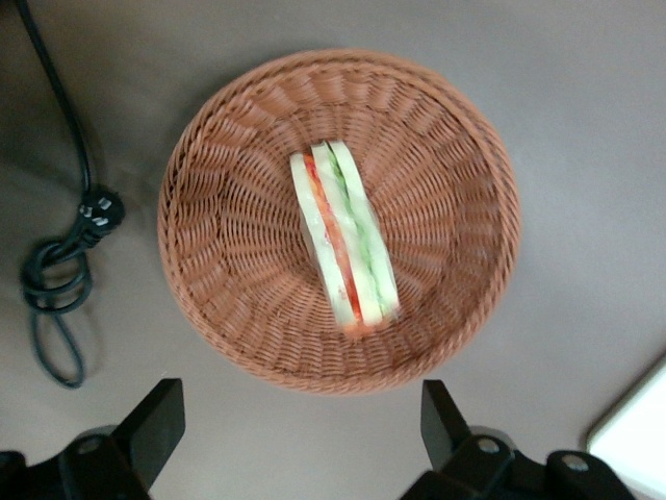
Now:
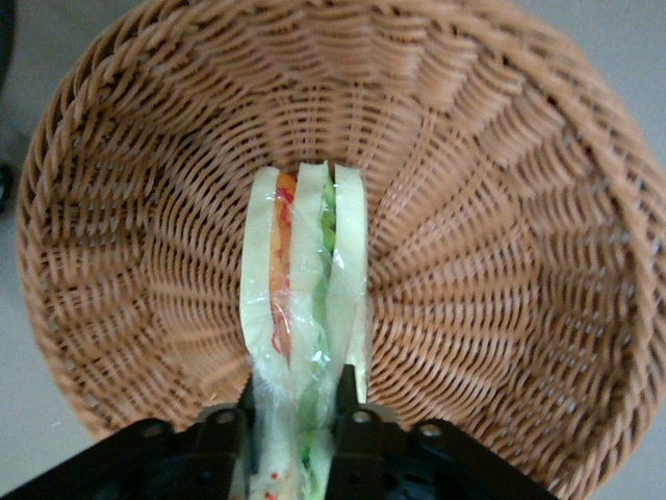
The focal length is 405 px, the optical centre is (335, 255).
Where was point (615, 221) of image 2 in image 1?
[477, 149]
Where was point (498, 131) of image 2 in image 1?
[415, 116]
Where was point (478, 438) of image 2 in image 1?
[442, 296]
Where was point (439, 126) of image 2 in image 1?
[384, 119]
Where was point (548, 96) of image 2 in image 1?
[433, 98]
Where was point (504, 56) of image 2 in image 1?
[409, 83]
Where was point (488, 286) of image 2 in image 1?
[428, 201]
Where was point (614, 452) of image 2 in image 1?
[506, 267]
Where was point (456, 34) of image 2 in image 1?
[385, 76]
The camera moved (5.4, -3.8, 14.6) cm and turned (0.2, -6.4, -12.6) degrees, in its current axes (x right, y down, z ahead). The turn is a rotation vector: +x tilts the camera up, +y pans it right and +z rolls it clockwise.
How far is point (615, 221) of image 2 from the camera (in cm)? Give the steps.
Match in image 1: (477, 149)
Lens distortion: small
Without the rotation = (477, 149) rotated by (-0.2, 6.4, 12.6) degrees = (551, 185)
Disparity in x = 551 - 615 = -64 px
Pixels from centre = 551 - 335 = 216 px
Depth = (focal length * move right - pixels from centre * move ahead) / disparity = (405 * 5.4 - 216 * 14.6) / (-64) = (2187 - 3153.6) / (-64) = -966.6 / (-64) = 15.1 cm
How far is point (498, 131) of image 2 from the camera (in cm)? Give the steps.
Match in image 1: (415, 116)
Lens distortion: small
Without the rotation = (415, 116) rotated by (-0.2, 6.4, 12.6) degrees = (492, 139)
Disparity in y = 139 - 131 = 8 px, too small to triangulate
Depth by eye: about 16.6 cm
